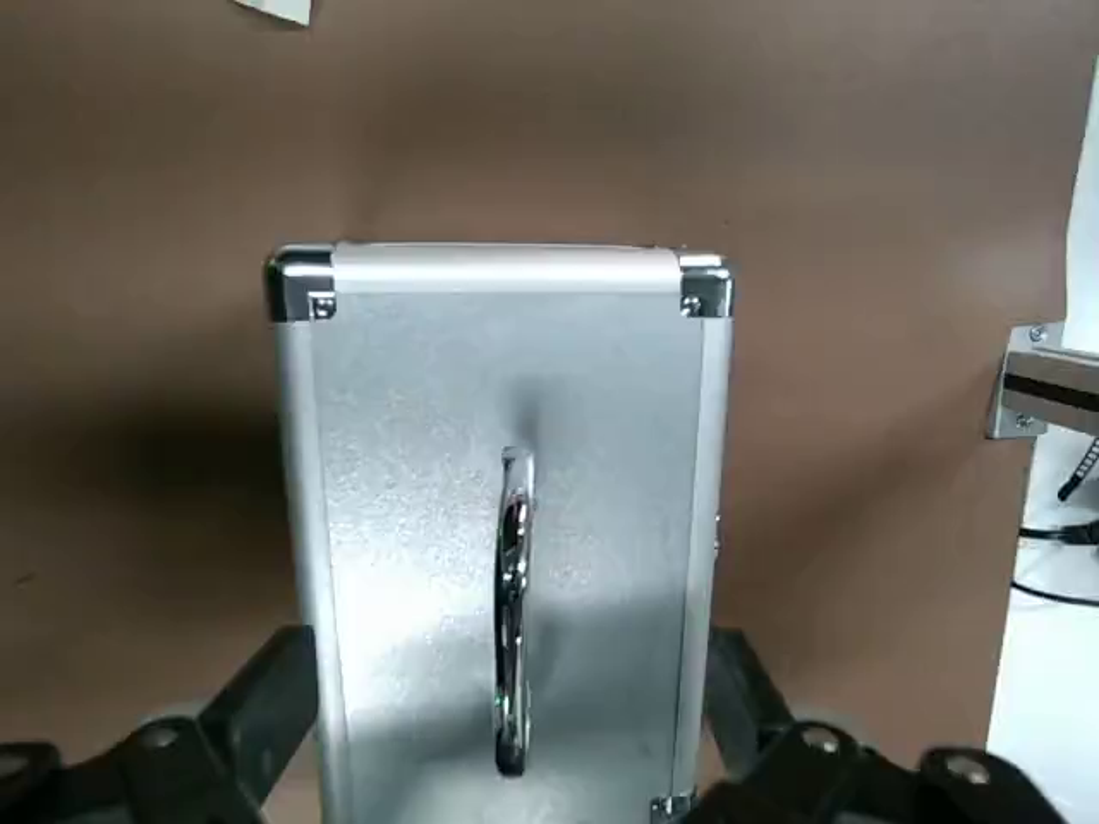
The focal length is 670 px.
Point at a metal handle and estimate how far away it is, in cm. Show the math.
Position in the image: (517, 498)
Endpoints: (510, 775), (515, 449)
Size in pixels = √((515 - 510)² + (775 - 449)²) = 326 px
True size ≈ 11.4 cm
Depth = focal length × true size / size in pixels = 670 × 11.4 / 326 = 23.4 cm
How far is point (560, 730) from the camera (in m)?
0.27
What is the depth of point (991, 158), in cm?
39.6
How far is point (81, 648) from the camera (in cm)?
38.3
